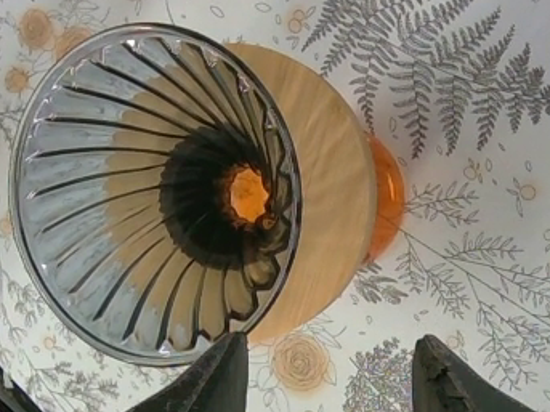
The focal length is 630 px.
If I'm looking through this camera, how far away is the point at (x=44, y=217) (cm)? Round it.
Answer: 23cm from the camera.
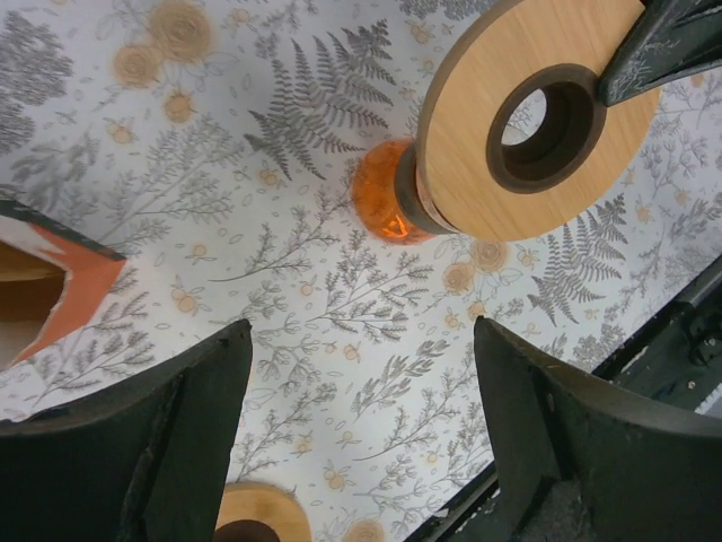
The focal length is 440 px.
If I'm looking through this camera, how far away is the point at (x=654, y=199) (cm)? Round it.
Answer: 48cm from the camera.
